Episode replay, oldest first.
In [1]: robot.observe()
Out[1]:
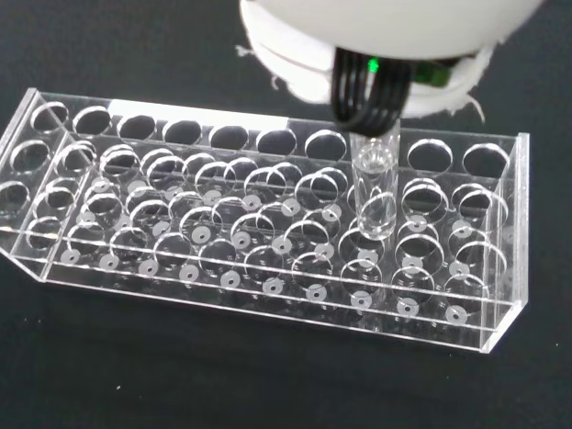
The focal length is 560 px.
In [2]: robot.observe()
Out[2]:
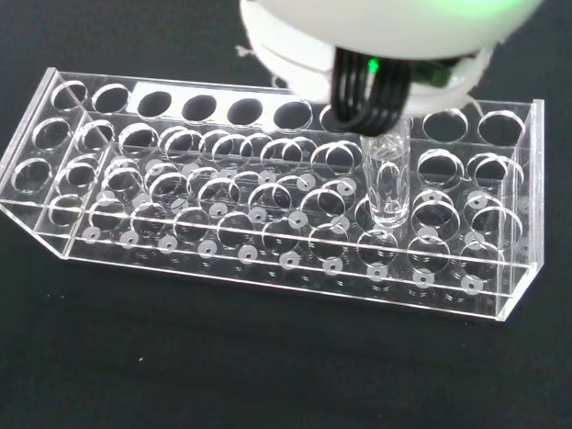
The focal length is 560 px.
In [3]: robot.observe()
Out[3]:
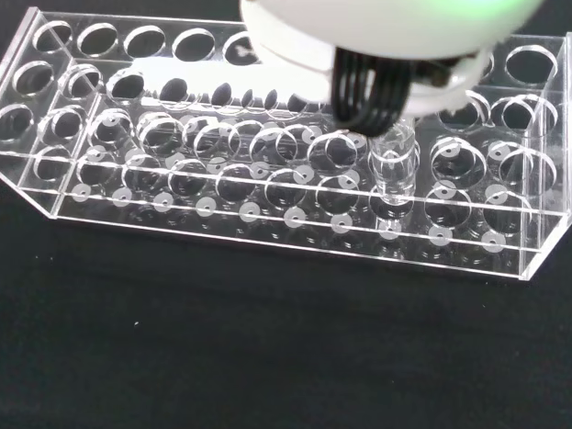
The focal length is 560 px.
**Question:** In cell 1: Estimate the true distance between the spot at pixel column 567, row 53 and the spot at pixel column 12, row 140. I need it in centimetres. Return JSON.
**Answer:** {"estimate_cm": 32.6}

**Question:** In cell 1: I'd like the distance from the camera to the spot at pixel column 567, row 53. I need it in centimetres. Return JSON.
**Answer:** {"estimate_cm": 35.4}

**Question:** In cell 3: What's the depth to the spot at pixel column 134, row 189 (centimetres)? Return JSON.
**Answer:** {"estimate_cm": 29.3}

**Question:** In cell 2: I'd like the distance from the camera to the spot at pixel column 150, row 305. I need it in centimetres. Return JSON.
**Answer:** {"estimate_cm": 30.3}

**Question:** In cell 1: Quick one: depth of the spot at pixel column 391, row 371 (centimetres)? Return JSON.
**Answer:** {"estimate_cm": 27.3}

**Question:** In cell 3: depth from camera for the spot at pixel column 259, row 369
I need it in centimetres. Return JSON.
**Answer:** {"estimate_cm": 25.4}

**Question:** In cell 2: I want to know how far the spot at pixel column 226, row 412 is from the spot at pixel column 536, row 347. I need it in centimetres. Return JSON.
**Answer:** {"estimate_cm": 15.2}

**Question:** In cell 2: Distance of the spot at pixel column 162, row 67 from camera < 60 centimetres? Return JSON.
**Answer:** {"estimate": true}

